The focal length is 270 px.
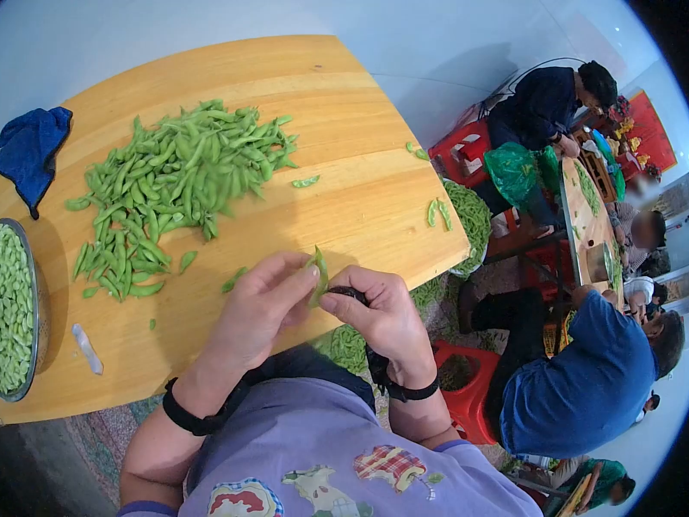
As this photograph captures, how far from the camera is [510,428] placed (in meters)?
0.558

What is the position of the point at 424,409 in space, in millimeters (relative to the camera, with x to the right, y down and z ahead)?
(101, 179, 271)

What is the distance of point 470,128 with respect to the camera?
48.82 inches

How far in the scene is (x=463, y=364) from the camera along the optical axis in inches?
47.32

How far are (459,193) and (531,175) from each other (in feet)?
1.298

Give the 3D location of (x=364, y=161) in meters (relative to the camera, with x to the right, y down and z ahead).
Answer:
(0.033, -0.150, 0.394)

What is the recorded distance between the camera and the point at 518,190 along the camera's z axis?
0.960 m

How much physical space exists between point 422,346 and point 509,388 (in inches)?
25.89

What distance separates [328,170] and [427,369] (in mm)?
288

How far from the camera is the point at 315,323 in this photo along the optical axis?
1.034ft

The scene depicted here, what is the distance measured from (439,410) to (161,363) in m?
0.345

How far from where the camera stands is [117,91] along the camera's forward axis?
26.6 cm

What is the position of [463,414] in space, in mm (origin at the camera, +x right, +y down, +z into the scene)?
(424, 525, 726)

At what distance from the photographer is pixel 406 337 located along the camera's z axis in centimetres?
21.4

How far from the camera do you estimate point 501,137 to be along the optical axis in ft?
3.654

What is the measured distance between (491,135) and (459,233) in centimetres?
111.1

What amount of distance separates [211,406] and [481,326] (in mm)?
1501

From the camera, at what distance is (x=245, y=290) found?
211mm
